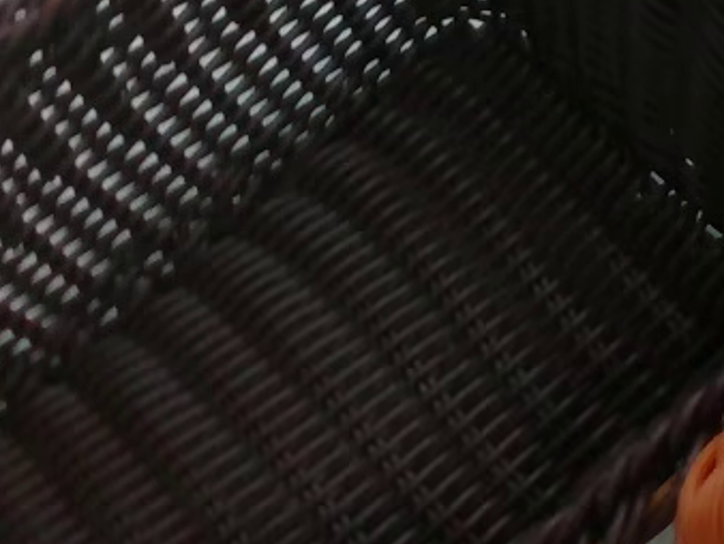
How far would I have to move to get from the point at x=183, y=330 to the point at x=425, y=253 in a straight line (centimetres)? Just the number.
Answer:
7.5
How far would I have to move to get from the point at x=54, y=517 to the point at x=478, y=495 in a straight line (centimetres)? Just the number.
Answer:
12.2
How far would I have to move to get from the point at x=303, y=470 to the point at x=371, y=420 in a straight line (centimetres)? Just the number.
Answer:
2.3
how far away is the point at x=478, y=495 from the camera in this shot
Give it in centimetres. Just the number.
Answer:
35.1
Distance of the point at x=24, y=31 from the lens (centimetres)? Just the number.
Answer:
34.6
